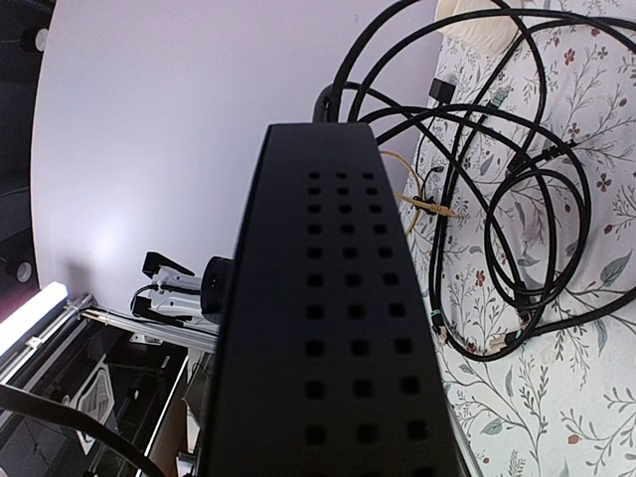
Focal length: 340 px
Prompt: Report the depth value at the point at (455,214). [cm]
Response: It's roughly 42.7 cm from the lens.

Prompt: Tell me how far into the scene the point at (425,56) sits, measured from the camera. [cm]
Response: Somewhere near 62.3 cm.

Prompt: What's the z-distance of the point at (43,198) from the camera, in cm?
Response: The depth is 69.6 cm.

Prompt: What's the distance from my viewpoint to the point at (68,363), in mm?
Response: I'd estimate 2932 mm.

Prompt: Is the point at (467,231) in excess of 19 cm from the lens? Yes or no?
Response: Yes.

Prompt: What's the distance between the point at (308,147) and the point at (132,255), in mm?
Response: Looks like 832 mm.

